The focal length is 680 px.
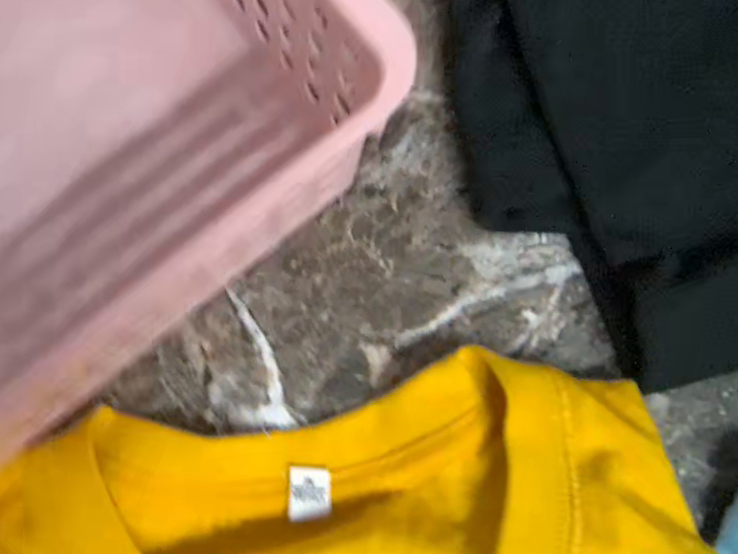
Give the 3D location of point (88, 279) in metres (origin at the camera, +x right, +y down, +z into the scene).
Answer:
(-0.107, 0.000, 0.244)

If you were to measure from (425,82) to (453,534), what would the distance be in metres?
0.152

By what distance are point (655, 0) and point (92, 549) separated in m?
0.263

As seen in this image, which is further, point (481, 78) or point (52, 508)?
point (481, 78)

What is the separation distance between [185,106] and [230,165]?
0.097ft

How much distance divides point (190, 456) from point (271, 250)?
0.247 ft

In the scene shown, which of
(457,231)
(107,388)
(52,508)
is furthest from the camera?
(457,231)

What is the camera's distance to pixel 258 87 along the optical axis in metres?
0.262

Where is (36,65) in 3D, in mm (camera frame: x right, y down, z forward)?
(-137, -82, 258)

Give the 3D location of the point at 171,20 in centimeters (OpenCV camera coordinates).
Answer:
(-8.1, -9.8, 26.4)

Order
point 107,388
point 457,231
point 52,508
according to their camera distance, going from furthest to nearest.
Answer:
point 457,231
point 107,388
point 52,508

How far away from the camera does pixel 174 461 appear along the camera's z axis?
0.758 ft

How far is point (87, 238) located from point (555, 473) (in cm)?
17.9

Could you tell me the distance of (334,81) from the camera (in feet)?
0.711

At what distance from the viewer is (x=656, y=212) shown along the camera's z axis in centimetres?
25.0

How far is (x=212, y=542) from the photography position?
0.750 feet

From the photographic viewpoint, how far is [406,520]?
228 mm

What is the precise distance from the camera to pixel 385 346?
0.819 feet

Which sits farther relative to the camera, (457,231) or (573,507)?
(457,231)

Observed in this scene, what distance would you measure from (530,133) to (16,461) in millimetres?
212

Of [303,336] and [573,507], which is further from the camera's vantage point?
[303,336]

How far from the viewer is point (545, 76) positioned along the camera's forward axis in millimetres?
254

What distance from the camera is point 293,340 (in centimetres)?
24.7
